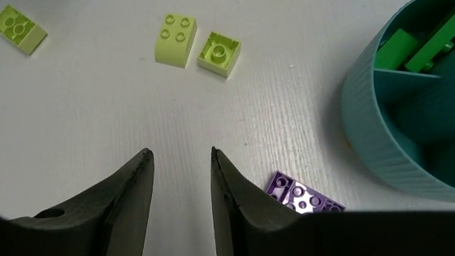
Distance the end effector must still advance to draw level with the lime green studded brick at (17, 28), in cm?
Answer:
21.0 cm
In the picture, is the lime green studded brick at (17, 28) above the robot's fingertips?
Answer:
yes
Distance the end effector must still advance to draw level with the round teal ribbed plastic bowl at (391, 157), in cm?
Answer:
3.3 cm
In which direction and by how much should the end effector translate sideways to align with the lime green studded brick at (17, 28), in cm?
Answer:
18.8 cm left
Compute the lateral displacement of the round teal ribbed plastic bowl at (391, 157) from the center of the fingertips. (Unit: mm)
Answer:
136 mm right
